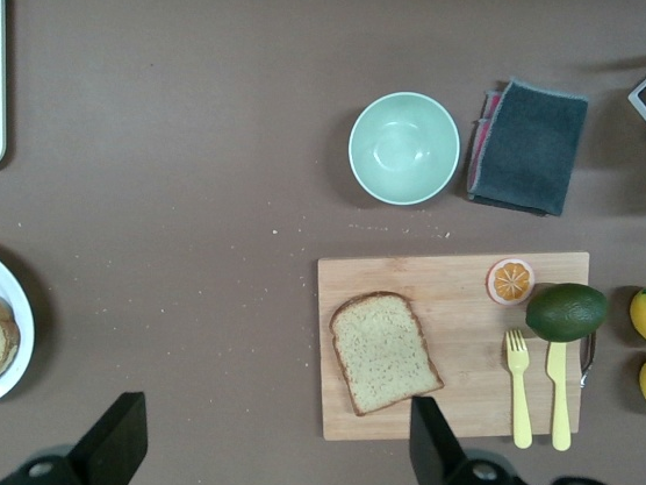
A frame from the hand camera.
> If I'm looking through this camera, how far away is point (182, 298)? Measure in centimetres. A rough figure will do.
56
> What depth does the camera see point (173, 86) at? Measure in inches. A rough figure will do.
21
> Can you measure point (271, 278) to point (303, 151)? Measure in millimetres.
161
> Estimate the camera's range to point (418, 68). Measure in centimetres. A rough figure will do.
53
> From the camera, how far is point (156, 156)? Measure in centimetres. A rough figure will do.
54
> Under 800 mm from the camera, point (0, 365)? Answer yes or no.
yes
